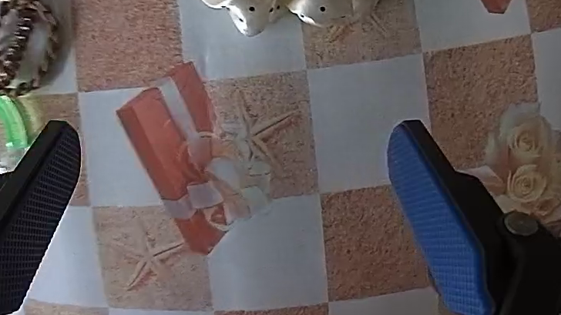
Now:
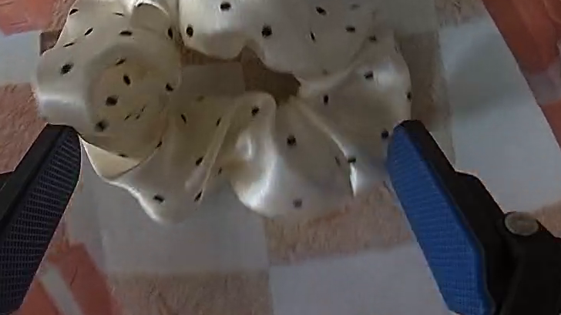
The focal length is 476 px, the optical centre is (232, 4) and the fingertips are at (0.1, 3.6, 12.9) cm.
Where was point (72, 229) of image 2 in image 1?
[186, 52]
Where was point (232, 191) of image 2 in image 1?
[287, 10]
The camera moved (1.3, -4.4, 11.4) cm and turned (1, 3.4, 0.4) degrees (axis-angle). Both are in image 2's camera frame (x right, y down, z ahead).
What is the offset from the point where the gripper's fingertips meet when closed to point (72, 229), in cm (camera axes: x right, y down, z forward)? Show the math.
Match in image 1: (186, 52)
Lens distortion: too large to triangulate
Estimated depth ≈ 13.8 cm
Right of the camera ≈ -5.3 cm
Down from the camera ≈ 7.4 cm
Offset = (right, down, depth) - fingertips = (-5.3, 7.4, 13.8) - (0.1, 3.6, 12.9) = (-5.4, 3.8, 0.9) cm
Would closing now pinch that exact spot? no
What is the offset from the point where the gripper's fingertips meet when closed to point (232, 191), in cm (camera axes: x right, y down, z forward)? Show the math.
Match in image 1: (287, 10)
Lens distortion: small
With the camera's turn undone = (287, 10) rotated by (-1, -3.4, -0.4) degrees = (259, 18)
Shift in y = 18 - 191 = -173 px
Pixels from centre = 18 - 4 = 14 px
Depth = (focal length * move down - pixels from centre * move ahead) / shift = (476 * (-4.4) - 14 * 11.4) / (-173) = (-2094.4 - 159.6) / (-173) = -2254 / (-173) = 13.0 cm
Right of the camera ≈ 0.0 cm
Down from the camera ≈ 5.4 cm
Offset = (right, down, depth) - fingertips = (0.0, 5.4, 13.0) - (0.1, 3.6, 12.9) = (-0.1, 1.8, 0.1) cm
Would closing now pinch that exact spot? maybe
